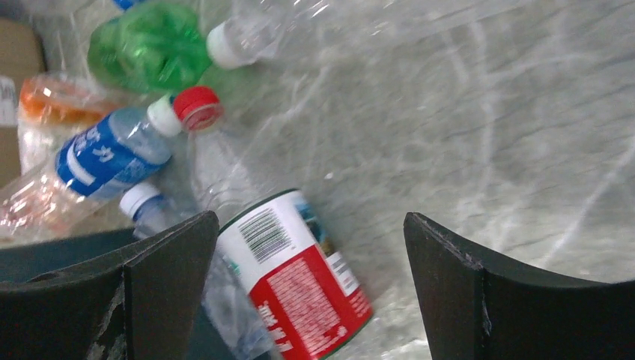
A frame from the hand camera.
If a pointer landed on the bottle at (x=153, y=211) when it was meant for the red-and-white label at (x=298, y=280), which direction would correct it, left or right? Answer: Right.
Seen from the camera, is the motion left or right when the hand shifts sideways from where the red-and-white label at (x=298, y=280) is to where the bottle at (x=153, y=211) is? Answer: Left.
If you convert top-origin pixel y to y-up coordinates using y' = height - y, which has the larger y', the bottle at (x=153, y=211) or the red-and-white label at (x=298, y=280)? Answer: The bottle.
